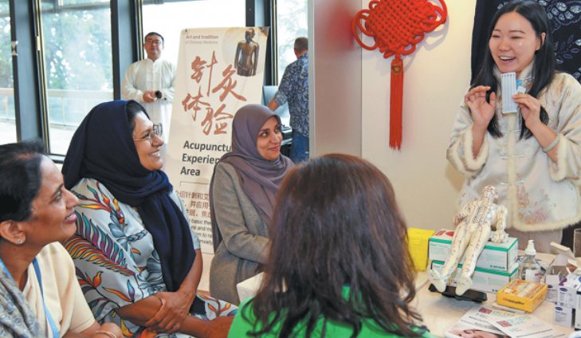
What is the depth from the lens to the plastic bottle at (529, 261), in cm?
133.2
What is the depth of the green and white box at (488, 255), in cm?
132.4
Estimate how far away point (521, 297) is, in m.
1.207
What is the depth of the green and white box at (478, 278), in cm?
131.0
